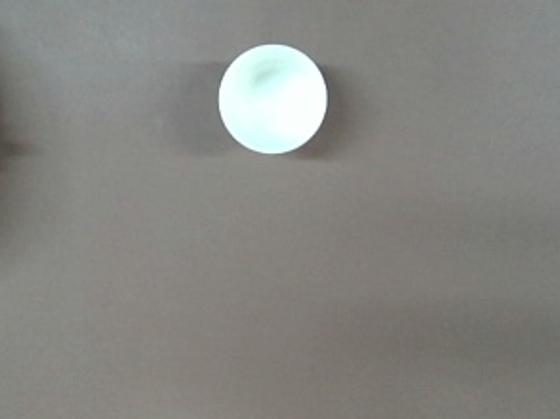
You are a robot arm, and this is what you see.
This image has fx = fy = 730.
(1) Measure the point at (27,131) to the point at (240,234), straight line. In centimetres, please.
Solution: 20.0cm
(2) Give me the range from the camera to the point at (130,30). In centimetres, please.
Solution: 59.6cm
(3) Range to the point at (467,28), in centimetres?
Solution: 59.1cm
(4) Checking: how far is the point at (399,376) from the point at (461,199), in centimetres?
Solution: 16.2cm
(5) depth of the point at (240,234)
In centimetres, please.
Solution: 61.6cm
